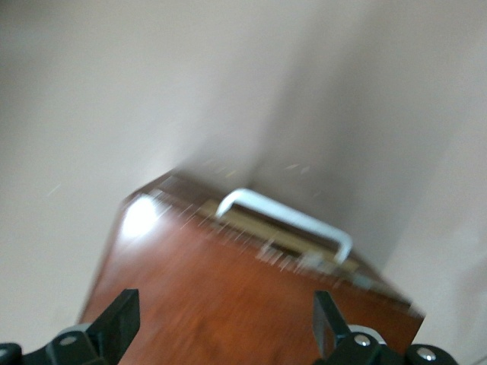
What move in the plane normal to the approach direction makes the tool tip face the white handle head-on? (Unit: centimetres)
Adjust 1.0 centimeters right and 3.2 centimeters up.

